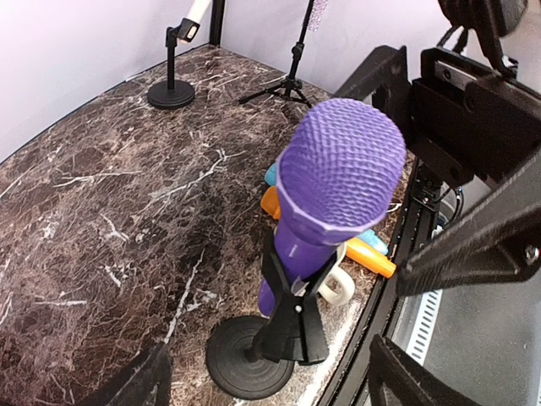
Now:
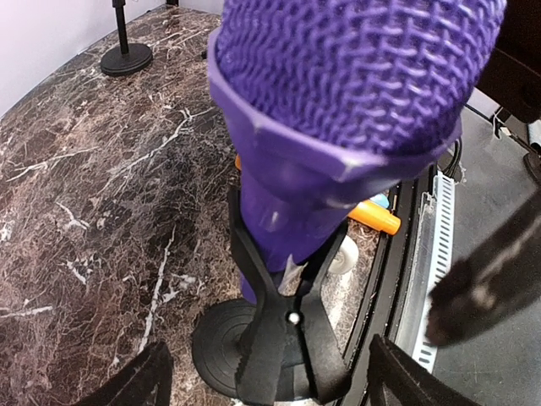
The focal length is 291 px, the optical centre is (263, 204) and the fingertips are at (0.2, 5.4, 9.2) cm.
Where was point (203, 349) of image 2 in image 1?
[216, 353]
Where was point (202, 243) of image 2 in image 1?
[225, 266]
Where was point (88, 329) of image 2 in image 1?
[117, 324]
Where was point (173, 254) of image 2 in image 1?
[200, 272]
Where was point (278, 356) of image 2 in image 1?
[287, 329]
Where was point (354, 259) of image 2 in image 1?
[350, 293]
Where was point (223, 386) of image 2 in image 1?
[229, 386]
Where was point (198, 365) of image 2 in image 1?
[210, 366]
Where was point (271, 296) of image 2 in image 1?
[287, 294]
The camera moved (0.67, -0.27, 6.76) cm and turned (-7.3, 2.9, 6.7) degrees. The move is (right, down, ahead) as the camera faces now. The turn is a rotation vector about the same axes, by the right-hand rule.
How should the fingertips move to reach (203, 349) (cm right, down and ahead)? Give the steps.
Match in image 1: (216, 353)
Lens distortion: too large to triangulate
Depth by eye ≈ 26.6 cm
Right of the camera ≈ -6.1 cm
Down from the camera ≈ 14.7 cm
Offset = (right, down, depth) − fingertips = (-6.1, 14.7, 26.6) − (0.2, 5.4, 9.2) = (-6.3, 9.3, 17.4) cm
Between the fingers? no
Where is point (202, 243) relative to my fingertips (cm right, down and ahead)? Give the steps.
Match in image 1: (225, 266)
Lens distortion: too large to triangulate
Depth by eye ≈ 33.4 cm
Right of the camera ≈ -7.2 cm
Down from the camera ≈ 4.5 cm
Offset = (right, down, depth) − fingertips = (-7.2, 4.5, 33.4) − (0.2, 5.4, 9.2) = (-7.4, -0.9, 24.2) cm
Between the fingers? no
